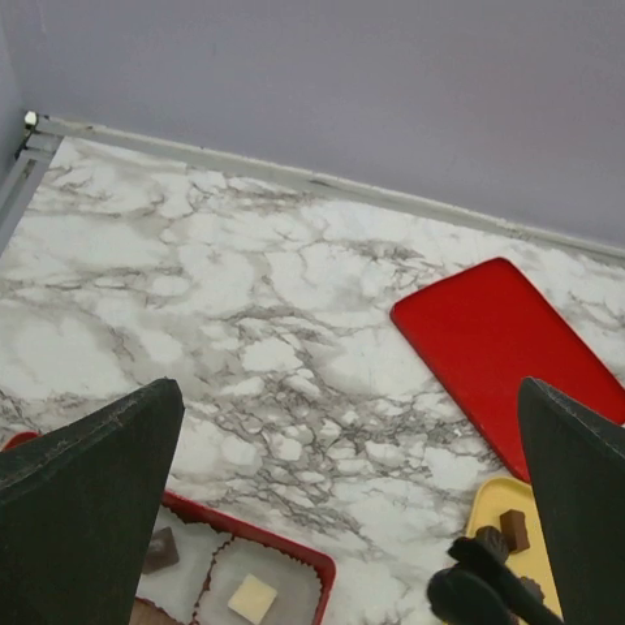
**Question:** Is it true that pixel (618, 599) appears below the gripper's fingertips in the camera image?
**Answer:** yes

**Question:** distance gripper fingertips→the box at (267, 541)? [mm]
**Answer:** approximately 316mm

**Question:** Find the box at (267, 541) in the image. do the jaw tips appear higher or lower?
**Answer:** higher

